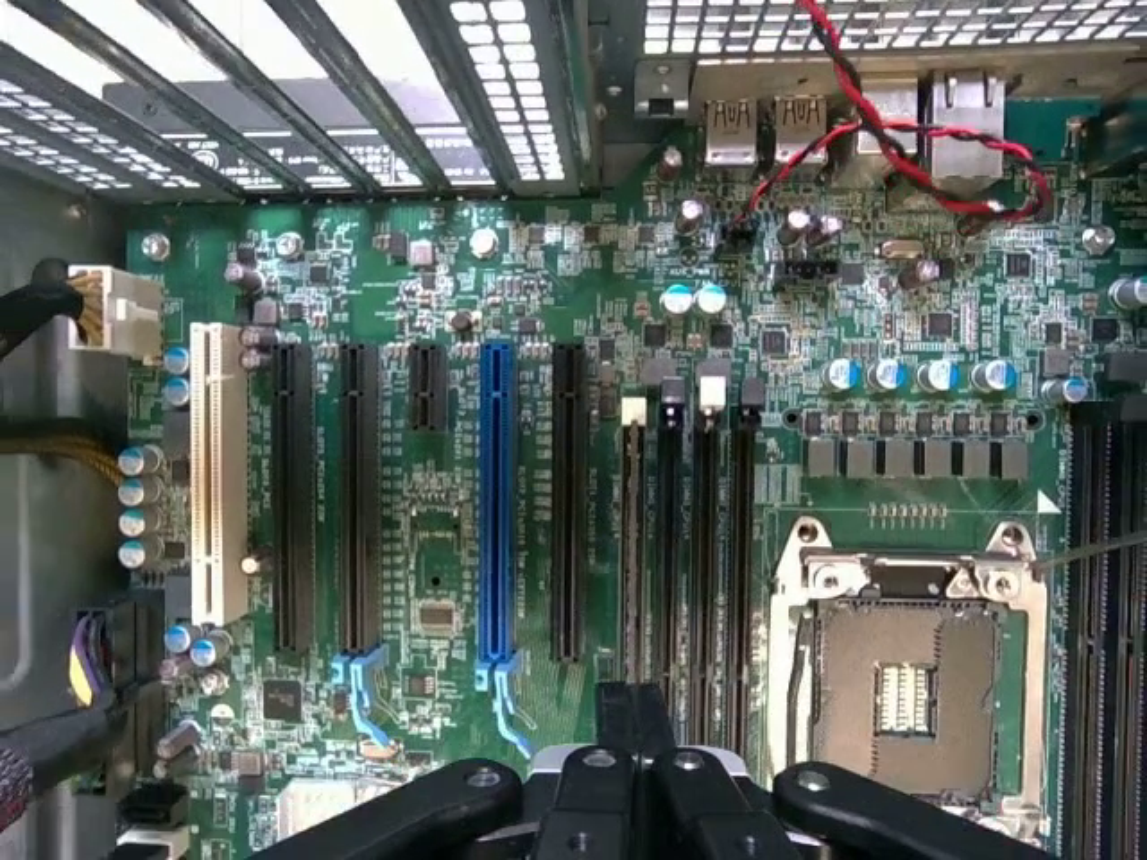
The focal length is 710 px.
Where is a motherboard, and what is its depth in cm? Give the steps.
Position in the image: (504, 455)
Edges: (125, 502), (1071, 487)
Apparent size = √((1071 − 125)² + (502 − 487)²) = 946 px
Actual size ≈ 27.1 cm
Depth = focal length × actual size / apparent size = 710 × 27.1 / 946 = 20.3 cm
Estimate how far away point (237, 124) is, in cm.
15.9
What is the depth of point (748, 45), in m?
0.159
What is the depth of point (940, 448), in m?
0.191
